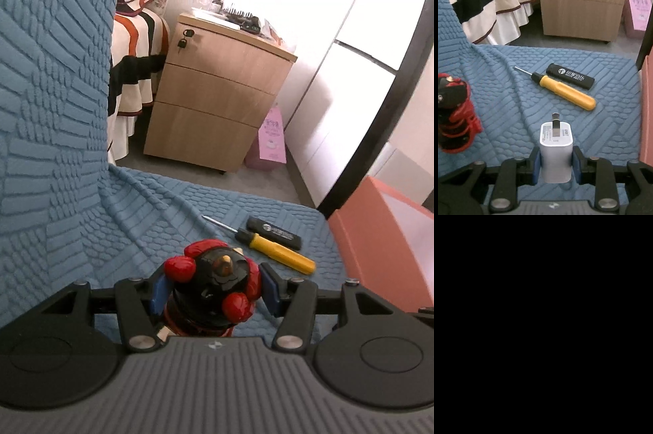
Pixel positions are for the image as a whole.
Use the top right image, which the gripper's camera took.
Prompt: Please determine whether the white charger at (555, 152) is closer to the camera than the surface at (617, 0). True or false?
Response: True.

Prompt: Please determine whether the surface at (618, 6) is closer to the camera than the surface at (513, 91). True or false?
Response: False.

Prompt: Please determine whether the surface at (470, 67) is closer to the camera than the surface at (491, 1). True or false?
Response: True.

Prompt: Please determine whether the surface at (560, 55) is closer to the camera than the surface at (478, 43). True or false?
Response: True.

Prompt: What distance separates the surface at (513, 91) from the white charger at (555, 152)?
Response: Just about 8.0 in.

